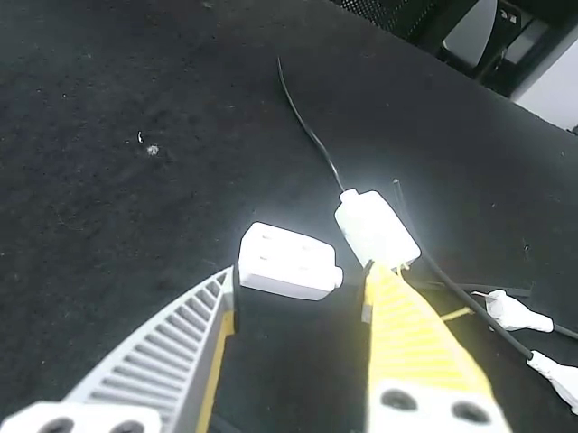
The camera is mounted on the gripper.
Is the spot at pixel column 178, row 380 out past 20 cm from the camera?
Nope.

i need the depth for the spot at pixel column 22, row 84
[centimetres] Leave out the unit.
23.4

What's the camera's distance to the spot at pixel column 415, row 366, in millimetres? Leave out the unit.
79

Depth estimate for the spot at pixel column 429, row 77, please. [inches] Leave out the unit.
14.0

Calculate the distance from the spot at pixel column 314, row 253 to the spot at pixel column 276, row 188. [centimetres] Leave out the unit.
5.4

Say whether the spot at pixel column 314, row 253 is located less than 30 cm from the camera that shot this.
Yep.

